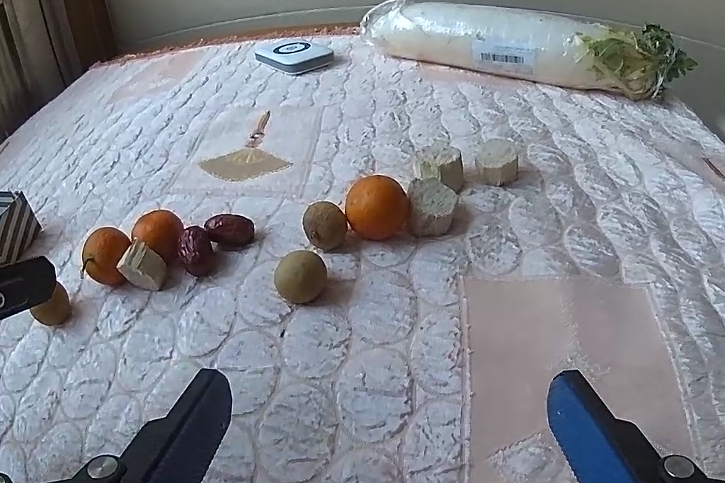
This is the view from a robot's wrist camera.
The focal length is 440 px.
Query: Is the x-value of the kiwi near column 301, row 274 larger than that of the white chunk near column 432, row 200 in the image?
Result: no
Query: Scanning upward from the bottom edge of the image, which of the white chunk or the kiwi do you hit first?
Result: the kiwi
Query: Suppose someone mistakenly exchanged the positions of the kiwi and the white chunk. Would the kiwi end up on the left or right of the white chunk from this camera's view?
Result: right
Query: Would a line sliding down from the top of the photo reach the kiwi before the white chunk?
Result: no
